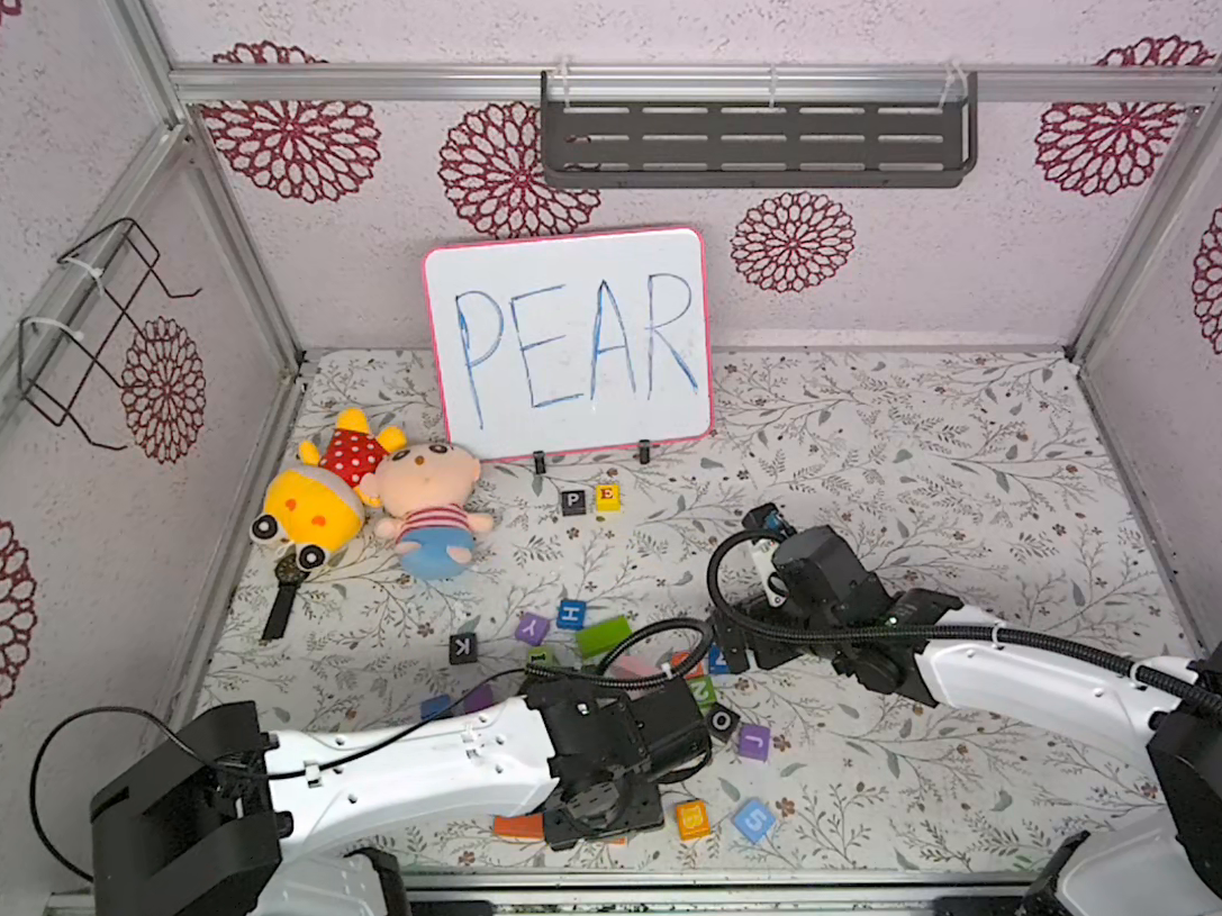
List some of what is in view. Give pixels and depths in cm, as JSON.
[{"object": "yellow red plush toy", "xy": [316, 507], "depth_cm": 98.4}, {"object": "pink framed whiteboard", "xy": [573, 342], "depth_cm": 106.2}, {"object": "purple block", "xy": [757, 742], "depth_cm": 86.7}]
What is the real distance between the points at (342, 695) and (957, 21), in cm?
99.5
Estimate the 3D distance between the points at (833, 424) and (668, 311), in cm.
28.7
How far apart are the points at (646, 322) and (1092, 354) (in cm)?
69.4
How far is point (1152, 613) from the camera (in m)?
0.970
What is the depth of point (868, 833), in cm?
82.1
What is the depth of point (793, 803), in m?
0.839
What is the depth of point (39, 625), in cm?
77.7
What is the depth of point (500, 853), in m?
0.810
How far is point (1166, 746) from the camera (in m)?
0.447
